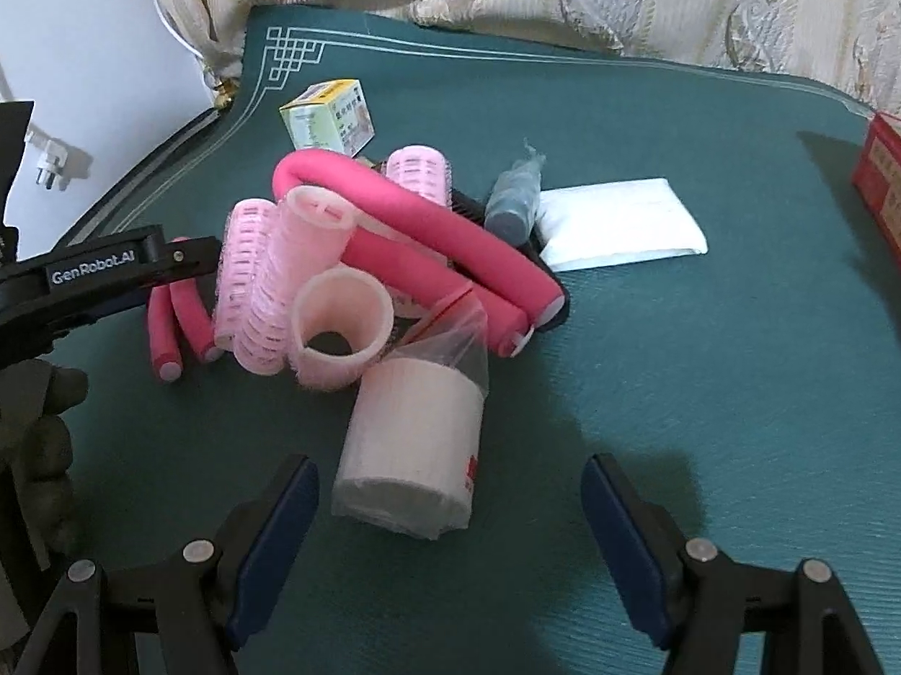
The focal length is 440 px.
Question: To make the white packet @ (623, 222)'s bounding box enclose the plastic-wrapped white roll @ (410, 443) as well, do you extend it on the right or left side?
A. right B. left
Answer: B. left

Question: If a photographer sorted just the white packet @ (623, 222) and the plastic-wrapped white roll @ (410, 443) into near and far layers, would the white packet @ (623, 222) go in the foreground or the background?
A. the foreground B. the background
Answer: B. the background

Question: Which side of the white packet @ (623, 222), right or left from the camera's view, is farther from the plastic-wrapped white roll @ (410, 443) for a hand to reach in?
A. right B. left
Answer: A. right

Question: For the blue-grey tube @ (514, 197) and the plastic-wrapped white roll @ (410, 443) to be equally far from the camera by moving only the blue-grey tube @ (514, 197), should the blue-grey tube @ (514, 197) go away from the camera or toward the camera?
A. toward the camera B. away from the camera
Answer: A. toward the camera

